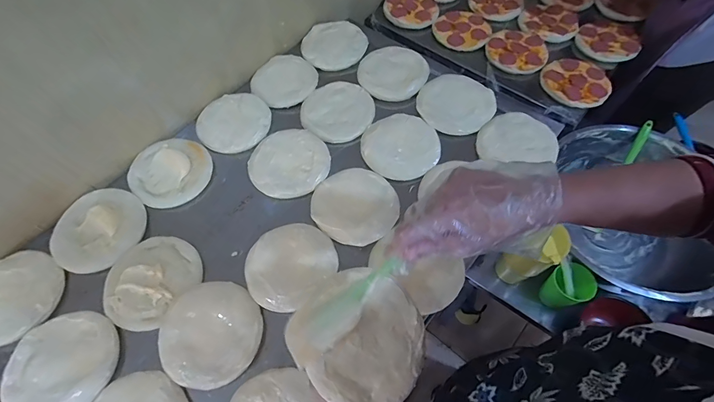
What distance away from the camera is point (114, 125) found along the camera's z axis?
0.648 m

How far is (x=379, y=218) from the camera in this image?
0.617 metres

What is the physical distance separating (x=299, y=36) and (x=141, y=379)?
0.754m

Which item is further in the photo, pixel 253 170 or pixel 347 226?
pixel 253 170

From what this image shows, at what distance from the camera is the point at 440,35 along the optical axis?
95.1cm

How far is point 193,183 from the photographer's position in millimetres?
675

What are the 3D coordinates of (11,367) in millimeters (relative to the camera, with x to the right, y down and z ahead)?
(-490, 235, 518)

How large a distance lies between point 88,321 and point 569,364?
63.5cm

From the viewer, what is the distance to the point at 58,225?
63.9cm

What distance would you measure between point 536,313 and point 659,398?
60.4 cm

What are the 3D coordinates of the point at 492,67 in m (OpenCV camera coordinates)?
(0.334, -0.328, 0.897)

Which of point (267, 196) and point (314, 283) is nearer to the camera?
point (314, 283)

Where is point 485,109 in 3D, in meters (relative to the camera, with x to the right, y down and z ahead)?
(0.249, -0.178, 0.712)

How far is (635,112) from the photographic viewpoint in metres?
1.015

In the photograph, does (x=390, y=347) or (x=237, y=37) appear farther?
(x=237, y=37)

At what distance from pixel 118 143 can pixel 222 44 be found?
10.69 inches

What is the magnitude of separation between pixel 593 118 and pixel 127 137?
118.6 centimetres

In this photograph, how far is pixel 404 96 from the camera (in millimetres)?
763

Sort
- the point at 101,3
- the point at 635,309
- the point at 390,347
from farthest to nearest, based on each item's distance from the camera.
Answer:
1. the point at 635,309
2. the point at 101,3
3. the point at 390,347

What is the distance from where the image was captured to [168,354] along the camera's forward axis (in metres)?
0.522

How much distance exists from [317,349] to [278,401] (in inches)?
7.61

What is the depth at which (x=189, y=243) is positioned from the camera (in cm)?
61.6

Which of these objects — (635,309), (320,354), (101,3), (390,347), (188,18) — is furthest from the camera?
(635,309)
